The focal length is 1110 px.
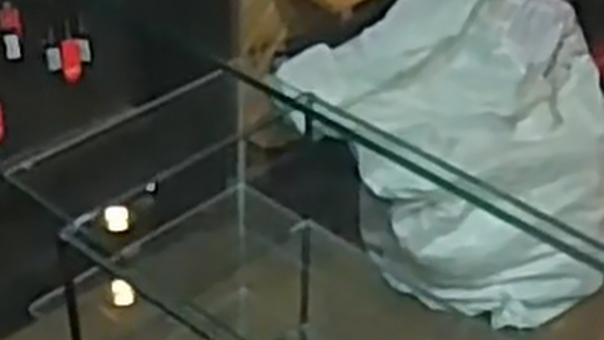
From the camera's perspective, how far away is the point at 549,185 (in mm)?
2075

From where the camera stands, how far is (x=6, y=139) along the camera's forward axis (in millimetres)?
1835

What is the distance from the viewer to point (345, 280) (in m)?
1.811

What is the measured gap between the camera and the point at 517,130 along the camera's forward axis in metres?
2.089

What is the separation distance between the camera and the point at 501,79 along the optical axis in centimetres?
207.9

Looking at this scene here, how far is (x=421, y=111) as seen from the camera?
81.65 inches

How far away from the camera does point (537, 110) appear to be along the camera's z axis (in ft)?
6.923

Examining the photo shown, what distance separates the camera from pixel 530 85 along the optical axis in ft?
6.910

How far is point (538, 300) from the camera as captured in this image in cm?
215.4

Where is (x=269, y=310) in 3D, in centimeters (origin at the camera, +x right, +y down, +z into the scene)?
(-4.2, 18.6, 148.7)
